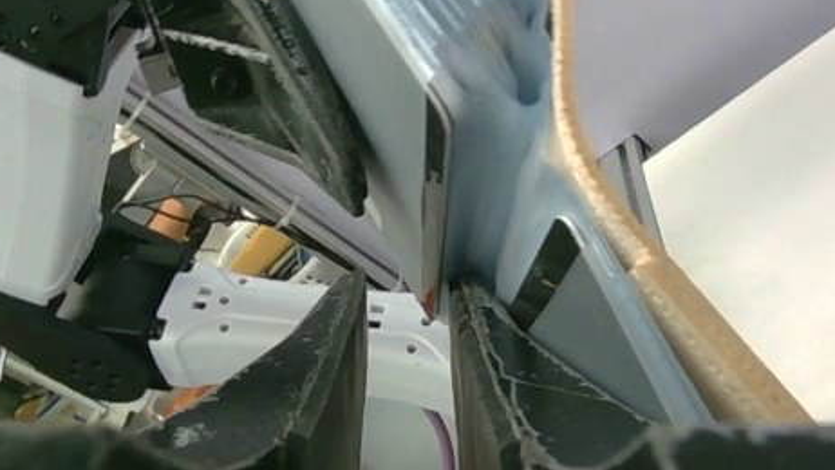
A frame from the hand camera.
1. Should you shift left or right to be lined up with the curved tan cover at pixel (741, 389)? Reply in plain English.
That's right.
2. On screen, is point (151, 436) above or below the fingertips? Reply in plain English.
Point (151, 436) appears below the fingertips in the camera image.
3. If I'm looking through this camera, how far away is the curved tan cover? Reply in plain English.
8.5 cm.
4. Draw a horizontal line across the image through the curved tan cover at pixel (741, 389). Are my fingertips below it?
No.
